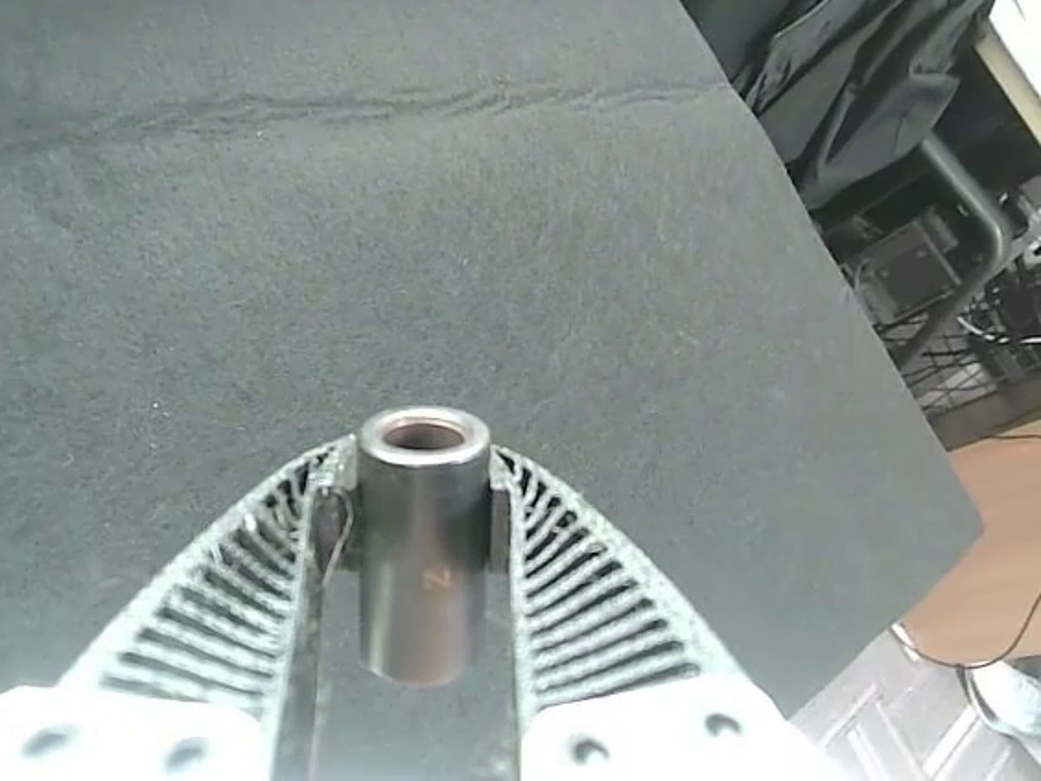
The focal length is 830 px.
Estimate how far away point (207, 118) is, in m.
0.32
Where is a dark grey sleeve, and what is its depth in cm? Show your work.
Location: (421, 540)
Edge pixels: (420, 406), (420, 684)
Size in pixels = 684 - 406 = 278 px
Real size ≈ 4.4 cm
Depth = focal length * real size / size in pixels = 830 * 4.4 / 278 = 13.1 cm
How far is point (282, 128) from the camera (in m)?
0.34
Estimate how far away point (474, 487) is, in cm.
12.5
